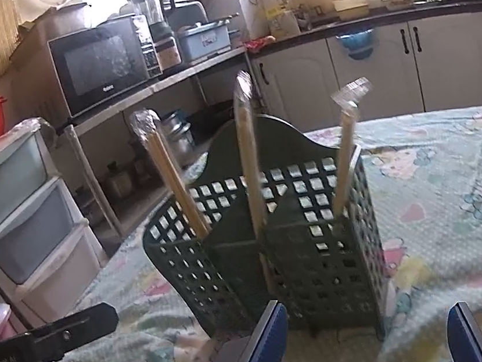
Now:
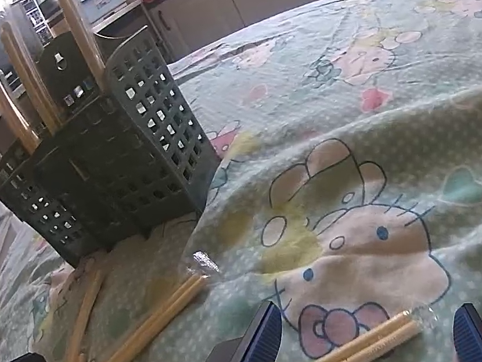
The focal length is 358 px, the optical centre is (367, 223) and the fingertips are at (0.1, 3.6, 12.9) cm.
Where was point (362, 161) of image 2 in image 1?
out of view
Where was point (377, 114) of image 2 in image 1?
out of view
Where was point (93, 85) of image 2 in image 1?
[316, 200]
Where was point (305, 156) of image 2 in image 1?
out of view
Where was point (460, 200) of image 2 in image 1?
out of view
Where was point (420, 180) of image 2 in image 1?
out of view
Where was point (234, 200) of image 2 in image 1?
[424, 329]
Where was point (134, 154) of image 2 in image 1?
[342, 273]
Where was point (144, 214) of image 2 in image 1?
[320, 317]
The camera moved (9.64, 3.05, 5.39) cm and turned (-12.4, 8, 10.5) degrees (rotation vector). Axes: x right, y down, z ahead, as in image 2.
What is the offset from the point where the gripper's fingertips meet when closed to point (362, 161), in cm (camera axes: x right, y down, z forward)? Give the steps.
Match in image 1: out of view, so can't triangulate
Depth by eye ≈ 20.4 cm
Right of the camera = (x − centre x) × depth ÷ focal length = (362 − 367) × 20.4 ÷ 358 = -0.3 cm
Down from the camera = (y − centre y) × depth ÷ focal length = (161 − 223) × 20.4 ÷ 358 = -3.5 cm
From the fingertips = (right, down, depth) − fingertips = (-0.3, -3.5, 20.4) − (0.1, 3.6, 12.9) = (-0.4, -7.1, 7.5) cm
Between the fingers? no
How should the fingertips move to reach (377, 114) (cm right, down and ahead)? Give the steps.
Match in image 1: out of view, so can't triangulate
Depth by eye ≈ 22.2 cm
Right of the camera ≈ 0.6 cm
Down from the camera ≈ -7.0 cm
From the fingertips = (right, down, depth) − fingertips = (0.6, -7.0, 22.2) − (0.1, 3.6, 12.9) = (0.5, -10.6, 9.3) cm
Between the fingers? no
